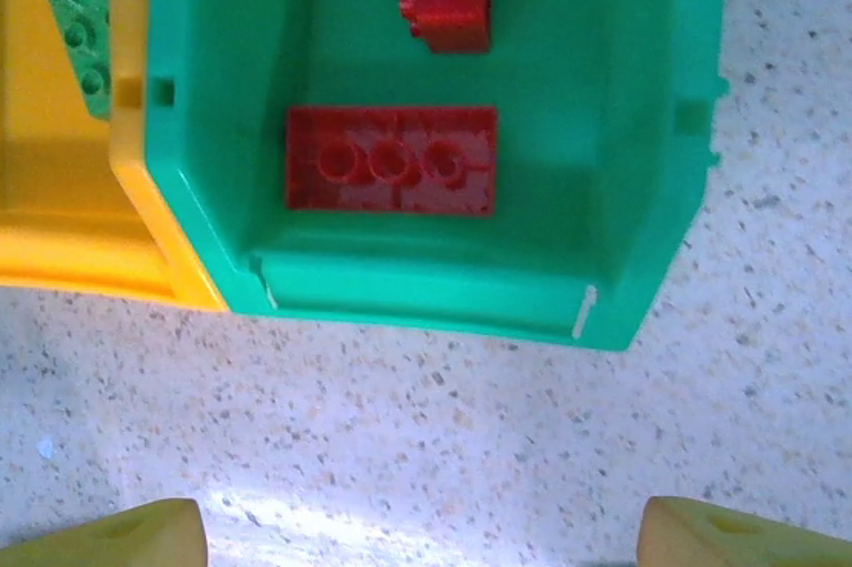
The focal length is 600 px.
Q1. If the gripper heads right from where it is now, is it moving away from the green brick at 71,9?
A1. yep

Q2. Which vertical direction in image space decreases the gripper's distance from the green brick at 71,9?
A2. up

